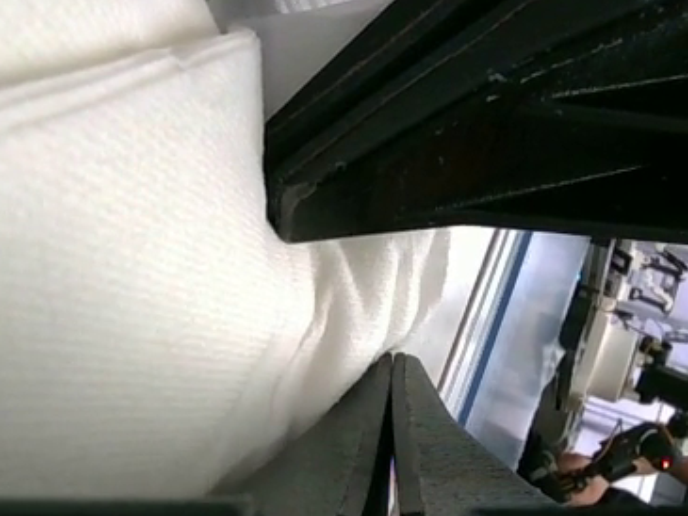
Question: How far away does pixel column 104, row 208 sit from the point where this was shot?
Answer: Around 80 millimetres.

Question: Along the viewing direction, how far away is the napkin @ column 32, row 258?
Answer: Around 73 millimetres.

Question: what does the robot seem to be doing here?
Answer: gripping some folded fabric

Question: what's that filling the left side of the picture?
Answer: a folded white cloth

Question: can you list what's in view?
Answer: there's a white cloth, black gripper fingers, a pale surface with a blue stripe, and a cluttered room with equipment in the background.

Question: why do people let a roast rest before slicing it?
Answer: resting helps the meat hold on to its juices so less runs out when you cut it.

